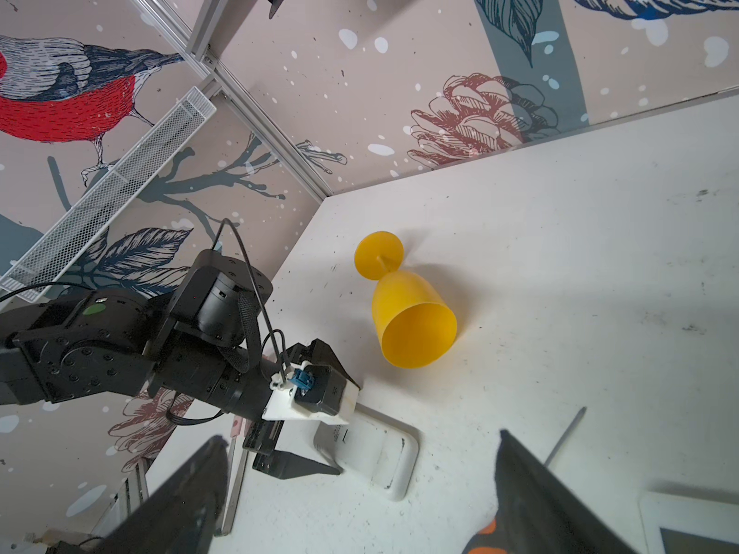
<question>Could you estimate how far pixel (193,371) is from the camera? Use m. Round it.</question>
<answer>0.28 m</answer>
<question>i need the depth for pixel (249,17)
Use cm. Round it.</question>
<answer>57 cm</answer>
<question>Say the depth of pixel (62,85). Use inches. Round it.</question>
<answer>22 in</answer>
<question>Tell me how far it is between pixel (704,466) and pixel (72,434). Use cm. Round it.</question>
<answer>89 cm</answer>
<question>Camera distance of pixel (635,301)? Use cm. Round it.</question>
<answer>26 cm</answer>
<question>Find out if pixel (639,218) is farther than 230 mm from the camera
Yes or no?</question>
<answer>yes</answer>
